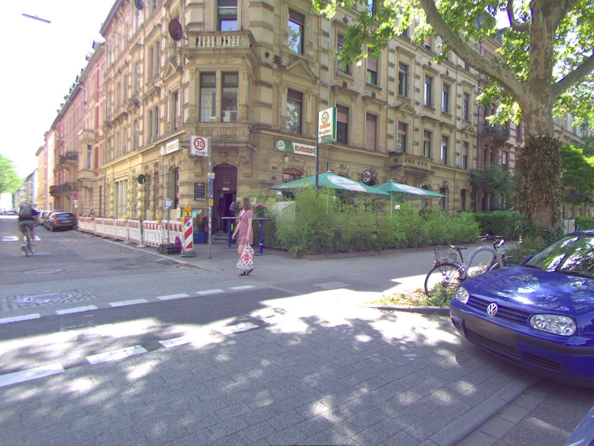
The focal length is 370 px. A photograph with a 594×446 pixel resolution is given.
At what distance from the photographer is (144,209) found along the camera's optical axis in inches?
930

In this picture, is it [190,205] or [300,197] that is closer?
[300,197]

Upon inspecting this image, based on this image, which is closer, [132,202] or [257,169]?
[257,169]

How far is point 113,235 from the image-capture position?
64.2ft

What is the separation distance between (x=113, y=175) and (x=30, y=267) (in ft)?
71.9

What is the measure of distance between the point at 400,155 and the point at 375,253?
35.9 feet

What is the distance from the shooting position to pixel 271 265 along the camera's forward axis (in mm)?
10091

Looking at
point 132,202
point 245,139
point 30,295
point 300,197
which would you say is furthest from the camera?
point 132,202

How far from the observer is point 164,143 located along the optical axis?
64.9 feet

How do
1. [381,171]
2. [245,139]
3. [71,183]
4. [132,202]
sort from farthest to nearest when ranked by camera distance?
[71,183]
[132,202]
[381,171]
[245,139]

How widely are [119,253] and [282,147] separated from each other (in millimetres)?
8205

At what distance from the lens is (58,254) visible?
13296mm

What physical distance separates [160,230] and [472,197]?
82.1 ft

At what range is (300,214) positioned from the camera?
12295mm

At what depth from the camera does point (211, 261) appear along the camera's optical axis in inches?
434

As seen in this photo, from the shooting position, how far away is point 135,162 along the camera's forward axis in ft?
81.9

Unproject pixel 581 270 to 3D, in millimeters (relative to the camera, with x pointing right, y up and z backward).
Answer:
(2973, -471, -3716)

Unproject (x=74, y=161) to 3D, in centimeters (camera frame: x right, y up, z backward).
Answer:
(-2608, 700, -4456)

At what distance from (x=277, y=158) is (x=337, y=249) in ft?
23.0

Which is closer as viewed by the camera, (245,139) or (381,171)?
(245,139)

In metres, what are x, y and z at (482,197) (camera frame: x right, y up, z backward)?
(15.18, 2.02, -29.38)

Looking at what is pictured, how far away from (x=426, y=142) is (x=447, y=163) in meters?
2.49

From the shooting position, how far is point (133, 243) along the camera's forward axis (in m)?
17.3
